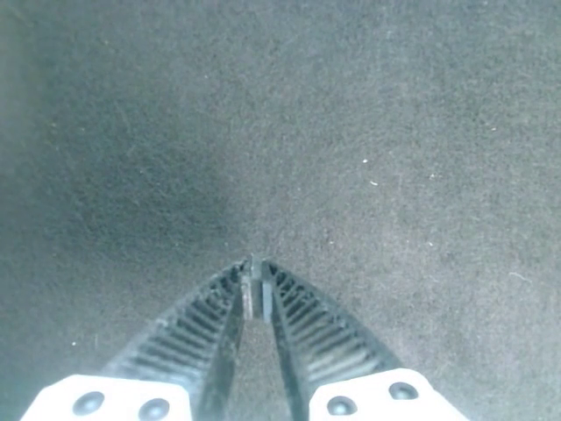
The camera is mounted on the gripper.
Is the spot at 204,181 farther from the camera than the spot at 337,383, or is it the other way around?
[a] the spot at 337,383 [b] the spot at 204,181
b
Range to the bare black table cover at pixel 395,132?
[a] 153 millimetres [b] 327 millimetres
a
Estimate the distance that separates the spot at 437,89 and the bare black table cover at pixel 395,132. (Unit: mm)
22 millimetres
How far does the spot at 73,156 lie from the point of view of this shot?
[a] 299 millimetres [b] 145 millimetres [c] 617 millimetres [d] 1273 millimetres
b
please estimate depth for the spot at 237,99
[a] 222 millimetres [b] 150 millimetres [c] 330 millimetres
b
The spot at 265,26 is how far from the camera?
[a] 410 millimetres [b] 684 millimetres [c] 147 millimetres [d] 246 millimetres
c
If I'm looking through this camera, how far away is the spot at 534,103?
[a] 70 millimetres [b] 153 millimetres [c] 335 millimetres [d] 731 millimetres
b
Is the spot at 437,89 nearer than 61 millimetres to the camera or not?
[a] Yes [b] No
b
